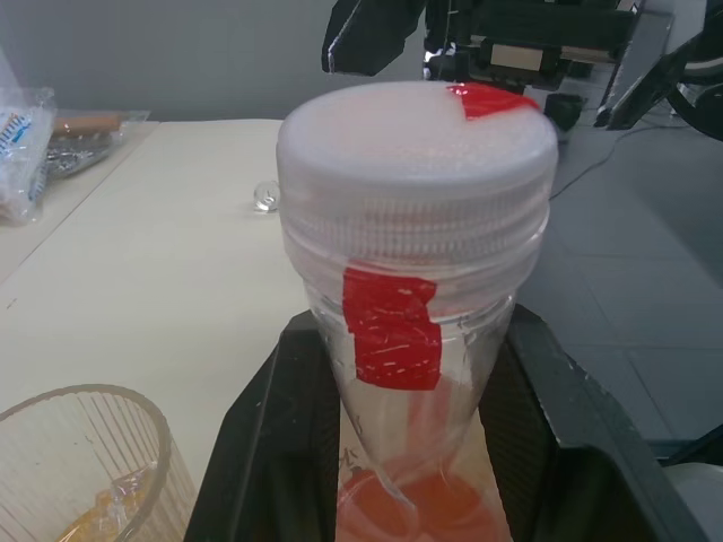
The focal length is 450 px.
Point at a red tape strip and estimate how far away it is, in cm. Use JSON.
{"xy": [398, 343], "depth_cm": 5.9}
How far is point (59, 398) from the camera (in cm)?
14.9
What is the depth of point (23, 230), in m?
0.408
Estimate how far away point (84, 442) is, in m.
0.155
